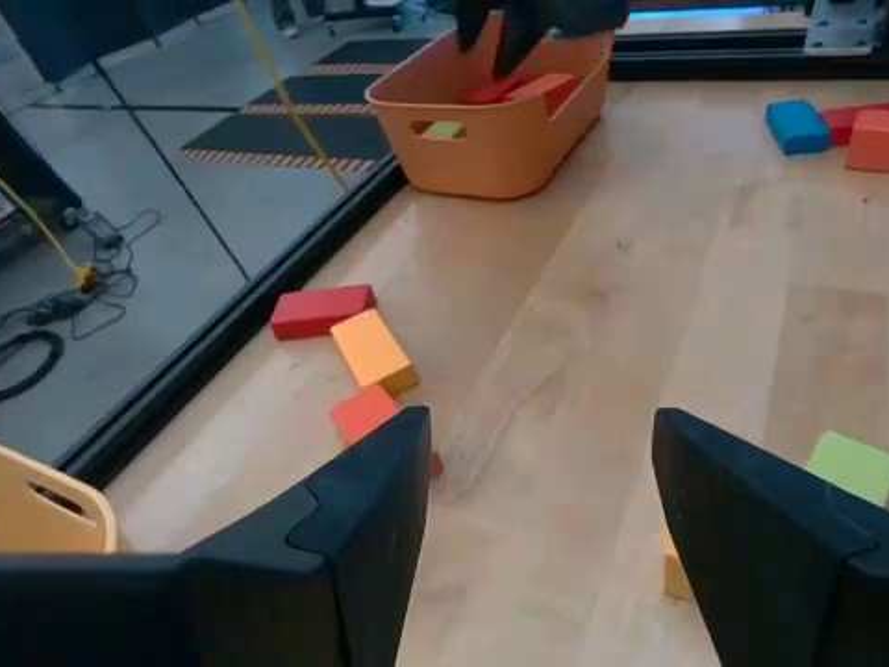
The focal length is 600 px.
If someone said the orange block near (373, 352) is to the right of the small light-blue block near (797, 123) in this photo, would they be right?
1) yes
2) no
2) no
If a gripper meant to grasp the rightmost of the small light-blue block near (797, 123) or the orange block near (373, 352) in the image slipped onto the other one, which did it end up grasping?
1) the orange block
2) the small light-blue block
1) the orange block
